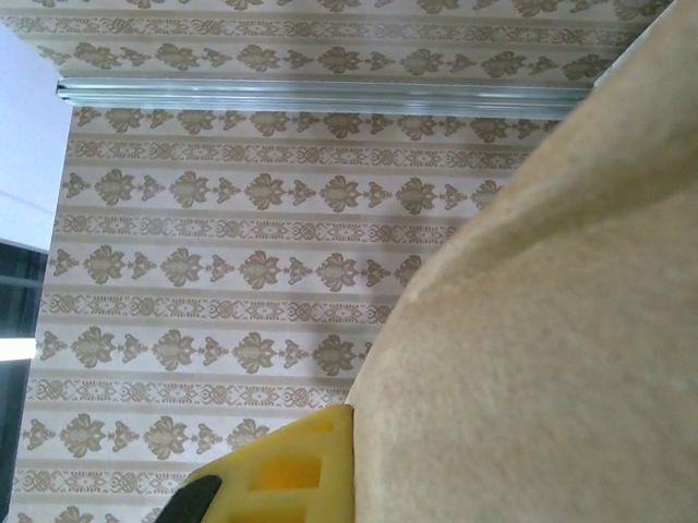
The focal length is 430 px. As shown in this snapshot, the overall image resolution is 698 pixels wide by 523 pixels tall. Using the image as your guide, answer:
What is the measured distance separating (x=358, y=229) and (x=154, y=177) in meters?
0.38

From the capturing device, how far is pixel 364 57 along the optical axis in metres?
0.69

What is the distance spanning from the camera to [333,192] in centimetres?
76.2

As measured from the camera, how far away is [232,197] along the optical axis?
2.490 feet

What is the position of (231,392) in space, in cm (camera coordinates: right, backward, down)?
(-20.0, -70.6, 21.9)

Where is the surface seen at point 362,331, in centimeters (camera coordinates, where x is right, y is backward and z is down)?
(1.8, -72.3, 12.0)

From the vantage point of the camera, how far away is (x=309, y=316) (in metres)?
0.73

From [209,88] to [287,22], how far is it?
0.22m

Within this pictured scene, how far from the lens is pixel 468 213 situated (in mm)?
756

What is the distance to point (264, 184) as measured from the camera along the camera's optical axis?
0.76 meters

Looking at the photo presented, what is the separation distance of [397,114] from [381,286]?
31.8 centimetres

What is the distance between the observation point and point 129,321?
72.4 centimetres

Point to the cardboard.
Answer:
(545, 328)

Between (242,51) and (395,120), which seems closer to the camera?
(242,51)

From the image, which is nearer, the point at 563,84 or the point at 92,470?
the point at 92,470

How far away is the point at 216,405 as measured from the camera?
0.70m

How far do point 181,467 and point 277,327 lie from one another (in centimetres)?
27.3
